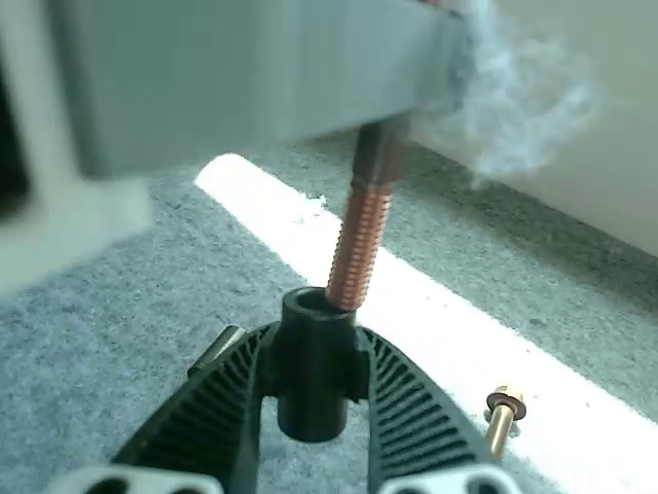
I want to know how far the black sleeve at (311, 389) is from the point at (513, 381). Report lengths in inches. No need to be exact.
~8 in.
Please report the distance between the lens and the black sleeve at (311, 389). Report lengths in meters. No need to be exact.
~0.11 m.
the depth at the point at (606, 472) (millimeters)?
~231 mm.
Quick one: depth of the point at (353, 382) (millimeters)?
~114 mm.
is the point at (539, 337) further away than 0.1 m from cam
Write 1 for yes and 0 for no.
1
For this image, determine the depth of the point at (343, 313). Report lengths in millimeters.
~111 mm.
